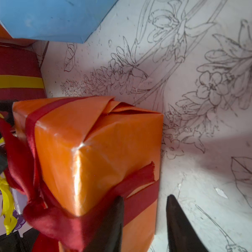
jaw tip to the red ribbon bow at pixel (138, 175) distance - 19 mm
